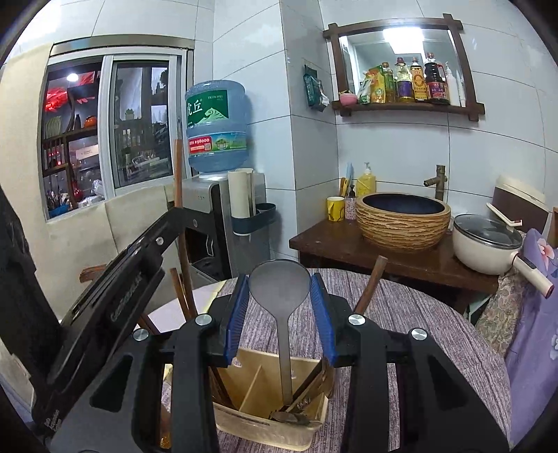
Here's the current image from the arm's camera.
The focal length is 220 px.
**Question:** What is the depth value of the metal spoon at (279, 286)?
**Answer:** roughly 5.0 inches

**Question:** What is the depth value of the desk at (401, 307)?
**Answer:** roughly 15.9 inches

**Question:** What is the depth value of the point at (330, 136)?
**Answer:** roughly 38.9 inches

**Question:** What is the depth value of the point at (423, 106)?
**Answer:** roughly 25.8 inches

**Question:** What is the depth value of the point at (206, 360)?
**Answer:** roughly 2.4 inches

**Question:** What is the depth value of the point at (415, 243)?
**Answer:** roughly 22.9 inches

